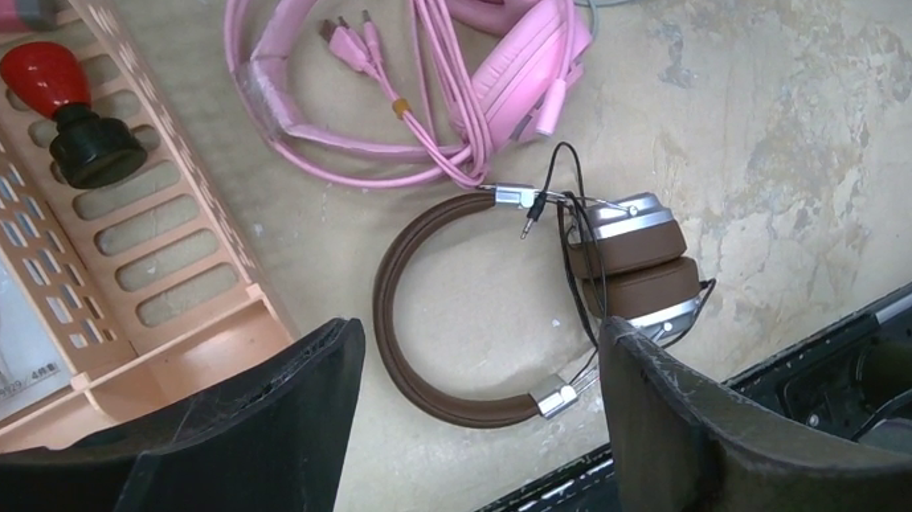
1. To reach the dark ear cushion at (632, 252) from the image centre, should the gripper move away from or towards the image's right edge?
Towards.
2. Does a leftward nudge carry the dark ear cushion at (632, 252) away from the centre or toward the centre of the image?
Toward the centre.
